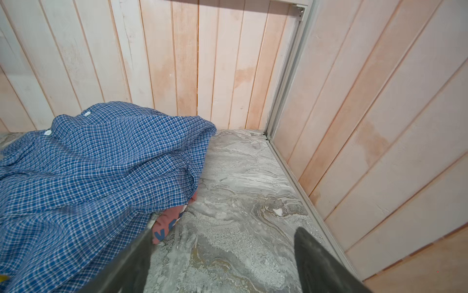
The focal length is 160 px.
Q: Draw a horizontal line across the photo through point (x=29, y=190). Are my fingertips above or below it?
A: In the photo, the fingertips are below point (x=29, y=190).
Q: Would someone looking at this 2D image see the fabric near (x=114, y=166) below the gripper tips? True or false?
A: False.
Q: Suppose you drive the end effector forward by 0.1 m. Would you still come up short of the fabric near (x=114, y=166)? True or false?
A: true
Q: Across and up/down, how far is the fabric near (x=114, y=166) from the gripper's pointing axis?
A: Move 0.158 m to the left and 0.050 m down.
